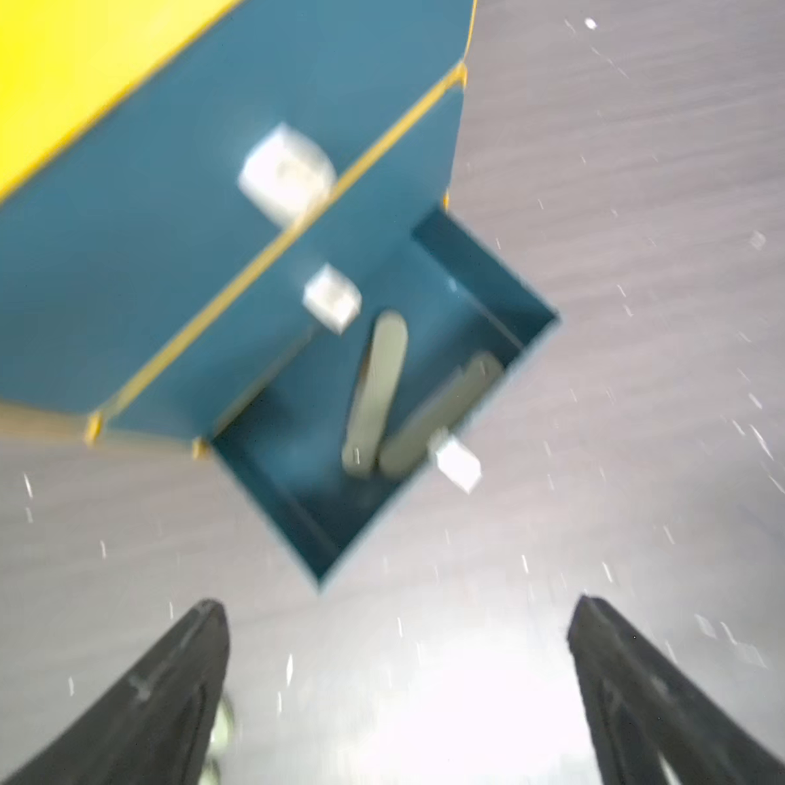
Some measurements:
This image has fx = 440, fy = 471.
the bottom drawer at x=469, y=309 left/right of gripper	right
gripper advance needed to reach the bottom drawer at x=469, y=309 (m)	0.23
